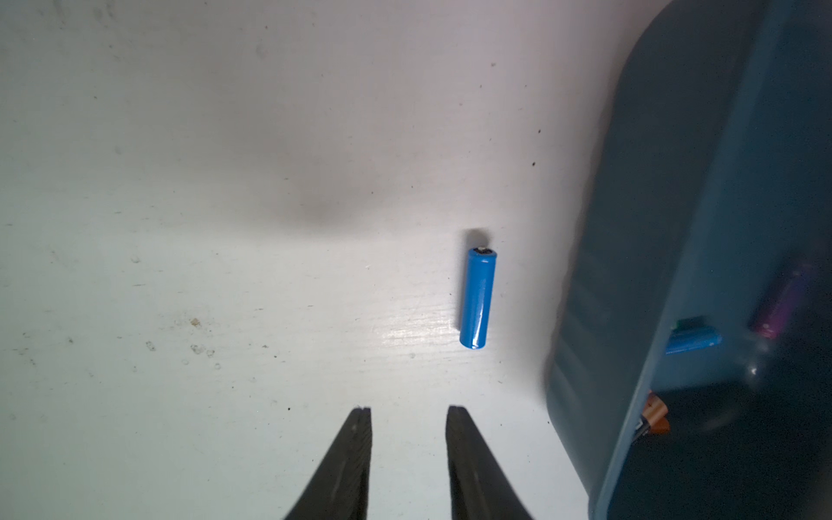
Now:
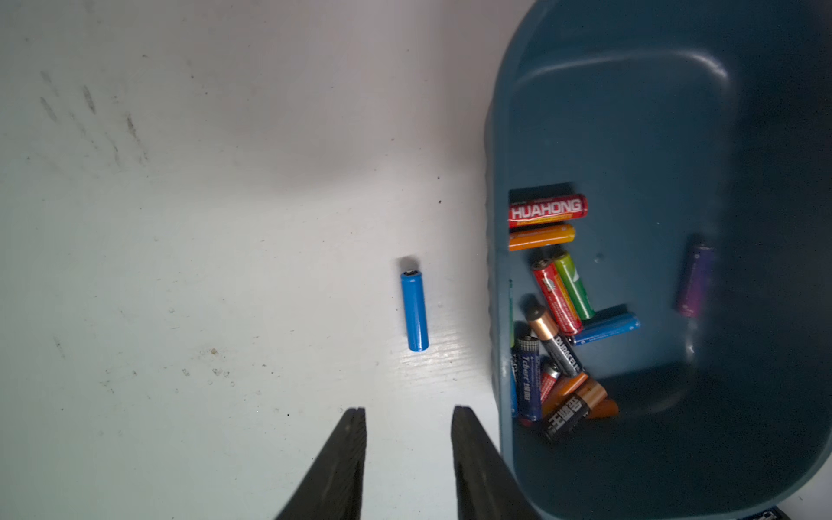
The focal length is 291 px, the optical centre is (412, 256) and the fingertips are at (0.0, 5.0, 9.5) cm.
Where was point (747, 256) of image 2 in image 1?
out of view
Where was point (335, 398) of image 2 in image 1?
[353, 393]
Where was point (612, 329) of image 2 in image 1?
[691, 343]
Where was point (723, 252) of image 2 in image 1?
[824, 272]
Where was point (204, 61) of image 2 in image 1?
out of view
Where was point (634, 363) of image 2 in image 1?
[692, 379]
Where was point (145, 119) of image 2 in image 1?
out of view
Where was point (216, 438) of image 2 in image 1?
[187, 430]
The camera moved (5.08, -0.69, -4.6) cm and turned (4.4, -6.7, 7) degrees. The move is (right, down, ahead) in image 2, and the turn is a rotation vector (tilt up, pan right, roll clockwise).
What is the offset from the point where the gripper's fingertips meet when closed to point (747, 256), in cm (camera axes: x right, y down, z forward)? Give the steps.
In image 1: out of view, so can't triangulate
Depth by eye: about 16.5 cm
Right of the camera = (x - centre x) * depth / focal length = (747 - 412) * 16.5 / 291 = 19.0 cm
Down from the camera = (y - centre y) * depth / focal length = (256 - 256) * 16.5 / 291 = 0.0 cm
Offset = (right, down, depth) - fingertips = (19.0, 0.0, 16.5) - (0.0, 5.0, 9.5) = (19.0, -5.0, 7.0) cm
Between the fingers? no
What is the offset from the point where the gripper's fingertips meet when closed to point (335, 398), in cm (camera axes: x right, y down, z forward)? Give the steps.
In image 1: (353, 393)
Lens distortion: small
Without the rotation = (353, 393) rotated by (-4.4, 6.7, -7) degrees = (405, 424)
Parallax in x = 405 - 335 = 70 px
Pixels from centre = 405 - 412 = -7 px
Depth = (focal length * move right - pixels from centre * move ahead) / parallax = (291 * 5.08 - (-7) * (-4.6)) / 70 = (1478.28 - 32.2) / 70 = 1446.08 / 70 = 20.7 cm
Right of the camera: about -5.5 cm
Down from the camera: about 9.4 cm
Offset = (right, down, depth) - fingertips = (-5.5, 9.4, 20.7) - (0.0, 5.0, 9.5) = (-5.5, 4.4, 11.2) cm
Between the fingers? no
